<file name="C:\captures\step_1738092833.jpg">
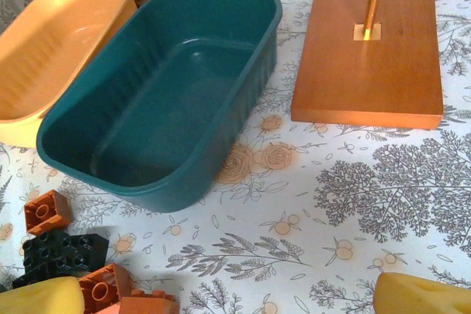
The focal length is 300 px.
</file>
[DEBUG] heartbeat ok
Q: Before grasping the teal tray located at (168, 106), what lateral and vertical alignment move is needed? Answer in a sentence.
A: Adjust 2.4 inches to the left and 0.0 inches up.
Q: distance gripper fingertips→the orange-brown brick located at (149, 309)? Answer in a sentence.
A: It's 5.0 inches.
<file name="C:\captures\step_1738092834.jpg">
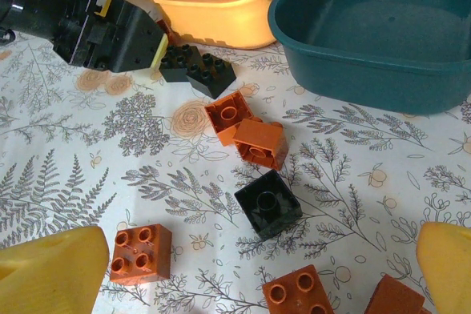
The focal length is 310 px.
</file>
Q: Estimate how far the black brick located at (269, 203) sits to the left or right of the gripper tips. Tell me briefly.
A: From here, 0.2 inches to the right.
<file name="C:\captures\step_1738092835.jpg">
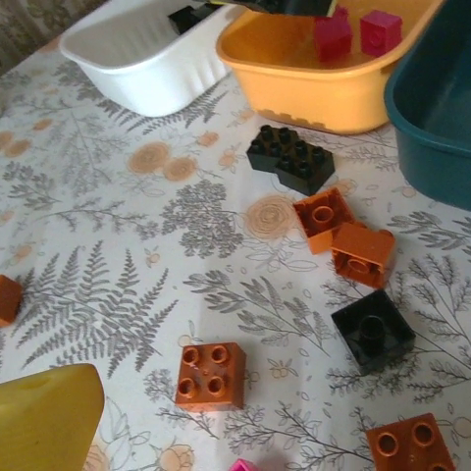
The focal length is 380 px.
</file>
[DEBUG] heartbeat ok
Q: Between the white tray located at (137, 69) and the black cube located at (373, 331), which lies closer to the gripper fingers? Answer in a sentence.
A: The black cube is nearer.
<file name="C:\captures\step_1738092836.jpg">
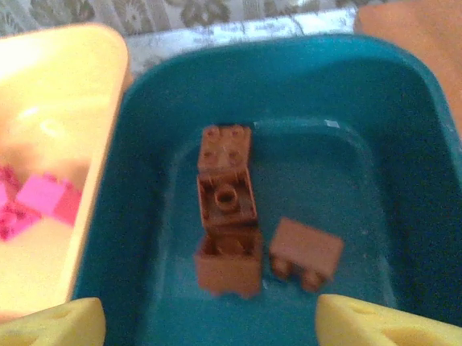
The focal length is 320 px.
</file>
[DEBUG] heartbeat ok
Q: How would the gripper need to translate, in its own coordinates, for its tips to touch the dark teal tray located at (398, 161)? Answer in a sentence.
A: Shift 4.1 inches to the right, 0.6 inches up and 3.6 inches forward.
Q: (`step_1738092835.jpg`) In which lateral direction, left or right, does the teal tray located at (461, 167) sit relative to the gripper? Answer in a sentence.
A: I'm going with right.
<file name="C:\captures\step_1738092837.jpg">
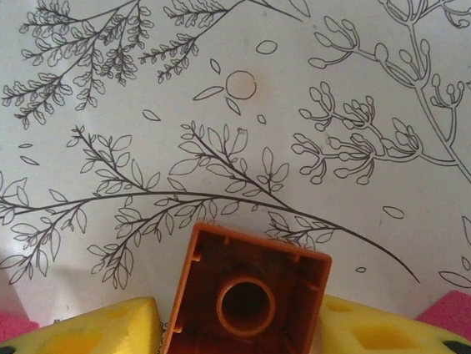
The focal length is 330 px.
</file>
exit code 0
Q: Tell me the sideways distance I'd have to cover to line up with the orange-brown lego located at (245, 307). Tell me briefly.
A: Approximately 0.2 inches to the right.
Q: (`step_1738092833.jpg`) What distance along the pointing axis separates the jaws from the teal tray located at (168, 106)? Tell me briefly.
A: 10.4 inches or so.
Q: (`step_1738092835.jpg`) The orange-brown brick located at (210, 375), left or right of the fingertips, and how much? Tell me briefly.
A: Roughly 1.6 inches to the left.
